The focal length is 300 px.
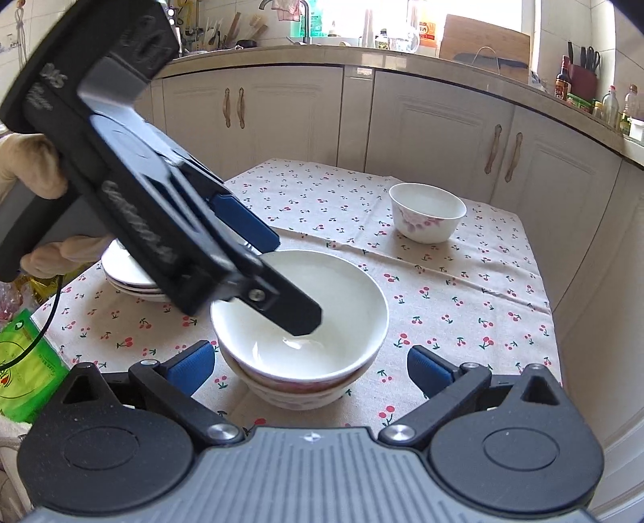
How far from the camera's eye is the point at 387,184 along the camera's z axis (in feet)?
1.759

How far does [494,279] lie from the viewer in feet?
1.067

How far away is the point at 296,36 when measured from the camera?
1.018m

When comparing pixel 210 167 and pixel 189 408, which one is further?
pixel 210 167

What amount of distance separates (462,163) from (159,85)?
3.692ft

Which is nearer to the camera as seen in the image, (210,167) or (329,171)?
(329,171)

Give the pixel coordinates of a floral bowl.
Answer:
(426, 219)

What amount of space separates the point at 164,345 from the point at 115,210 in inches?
7.86

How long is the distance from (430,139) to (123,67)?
76.9 centimetres

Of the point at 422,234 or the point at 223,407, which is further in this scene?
the point at 422,234

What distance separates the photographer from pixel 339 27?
3.207 ft

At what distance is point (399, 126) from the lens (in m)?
0.706

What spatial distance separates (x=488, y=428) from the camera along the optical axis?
2.00 inches

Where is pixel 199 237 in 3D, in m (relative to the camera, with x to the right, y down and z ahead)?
(-0.032, -0.011, 0.079)

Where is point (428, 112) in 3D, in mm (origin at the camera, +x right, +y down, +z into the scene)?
(299, -425, 648)

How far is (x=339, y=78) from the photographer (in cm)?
68.4

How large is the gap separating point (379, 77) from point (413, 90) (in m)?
0.096

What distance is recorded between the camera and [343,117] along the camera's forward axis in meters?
0.753
